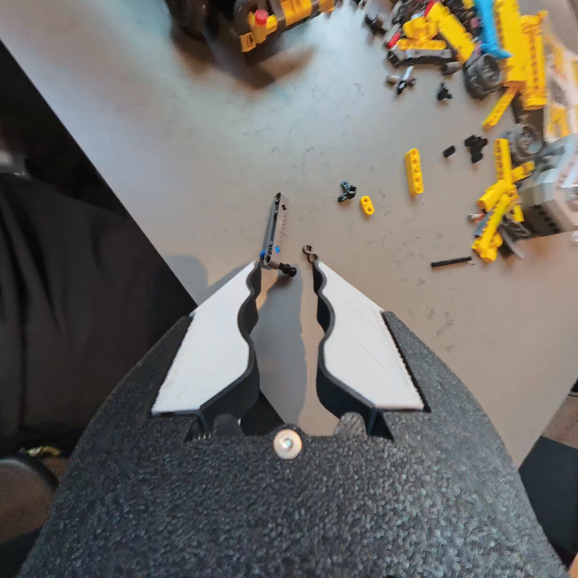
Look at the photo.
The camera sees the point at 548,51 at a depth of 264 mm.
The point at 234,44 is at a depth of 177 mm.
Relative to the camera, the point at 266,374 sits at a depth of 168 mm.
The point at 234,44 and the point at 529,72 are 299 mm apart.
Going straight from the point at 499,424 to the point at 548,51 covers 397 mm.
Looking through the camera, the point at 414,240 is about 214 mm away.
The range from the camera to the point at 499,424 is 227 mm.
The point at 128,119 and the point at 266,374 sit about 188 mm from each other.
